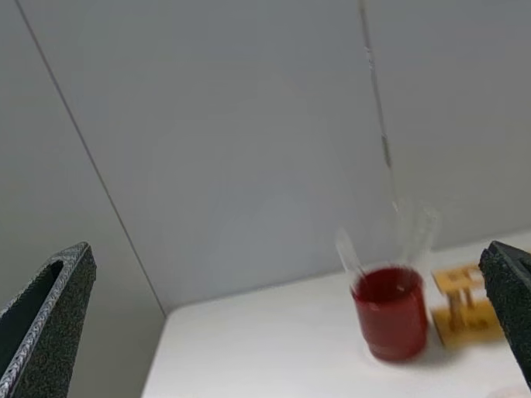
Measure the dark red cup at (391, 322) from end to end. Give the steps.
True size ≈ 11.0 cm
Opposite edges: (384, 267), (396, 361)
Size in pixels = √((396 − 384)² + (361 − 267)²) = 95 px
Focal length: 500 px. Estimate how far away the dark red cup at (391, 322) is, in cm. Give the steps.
Distance = focal length × true size / size in pixels = 500 × 11.0 / 95 = 57.9 cm
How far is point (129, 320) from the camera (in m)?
0.880
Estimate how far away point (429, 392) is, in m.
0.526
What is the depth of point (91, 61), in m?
0.651
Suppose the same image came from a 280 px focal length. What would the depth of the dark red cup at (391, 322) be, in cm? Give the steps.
Distance = focal length × true size / size in pixels = 280 × 11.0 / 95 = 32.4 cm
